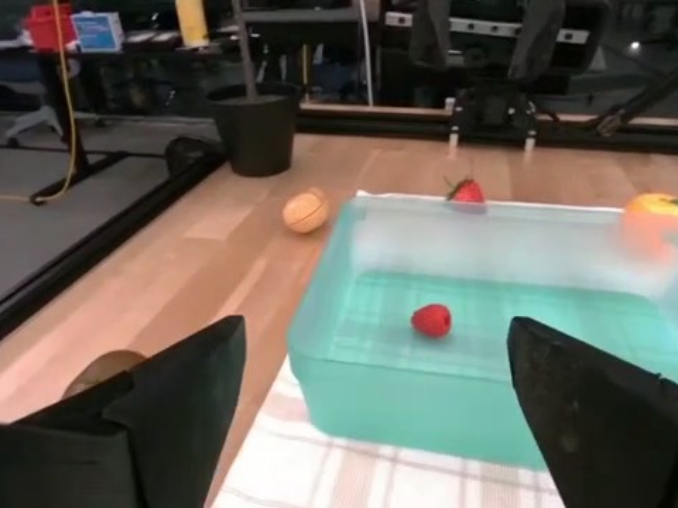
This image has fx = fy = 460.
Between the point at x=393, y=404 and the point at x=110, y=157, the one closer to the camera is the point at x=393, y=404.
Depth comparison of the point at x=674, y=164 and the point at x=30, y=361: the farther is the point at x=674, y=164.
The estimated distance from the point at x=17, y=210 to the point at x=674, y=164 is 8.8 ft.
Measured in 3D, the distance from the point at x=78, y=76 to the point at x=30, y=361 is 12.9 ft.
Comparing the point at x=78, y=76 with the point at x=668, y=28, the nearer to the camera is the point at x=668, y=28.
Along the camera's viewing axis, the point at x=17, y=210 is 7.5 ft out.
